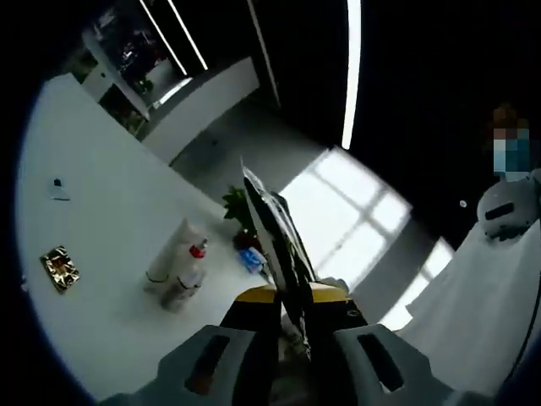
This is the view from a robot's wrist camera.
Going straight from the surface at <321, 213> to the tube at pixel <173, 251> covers 233.3 cm.
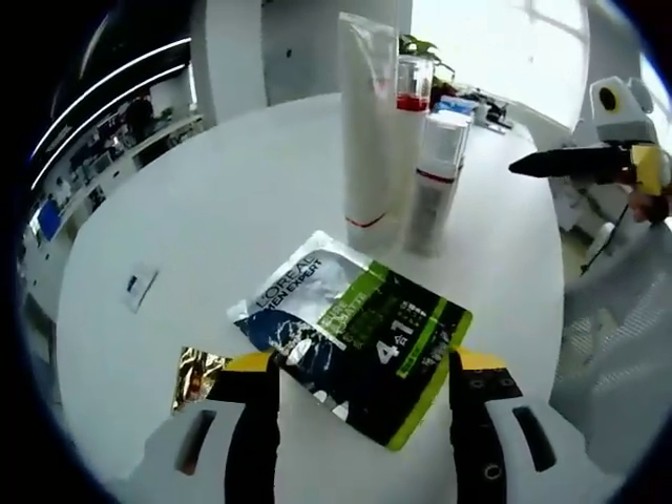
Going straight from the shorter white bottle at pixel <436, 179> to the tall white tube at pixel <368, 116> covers 6.2 cm.
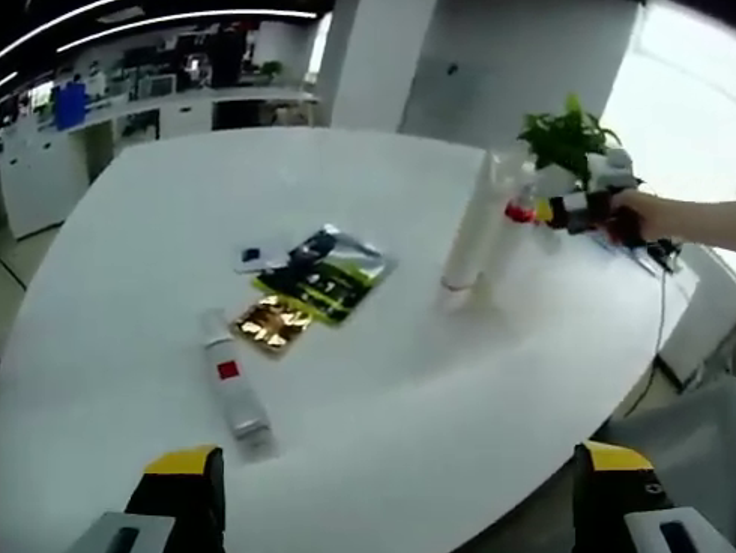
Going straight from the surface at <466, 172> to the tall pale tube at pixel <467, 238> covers 70.1 cm.
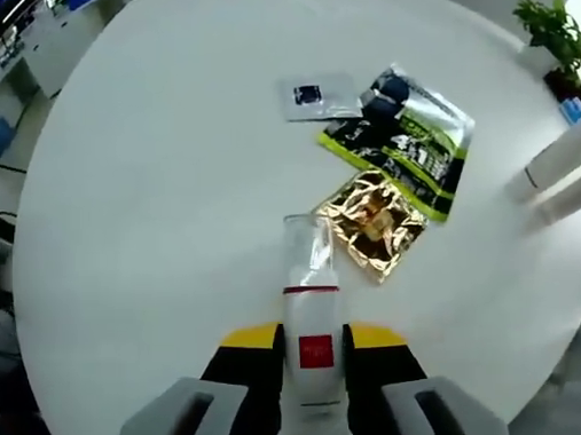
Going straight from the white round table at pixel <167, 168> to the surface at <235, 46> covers 17.8 cm.
